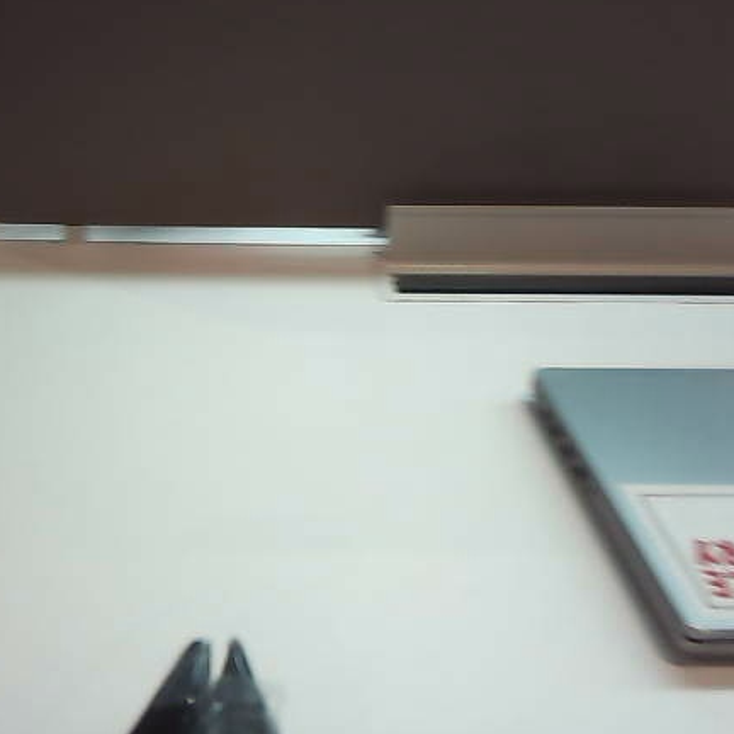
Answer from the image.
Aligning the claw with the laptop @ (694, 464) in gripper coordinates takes 8.5 inches to the right and 6.4 inches down.
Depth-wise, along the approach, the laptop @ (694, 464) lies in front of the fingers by 10.4 inches.
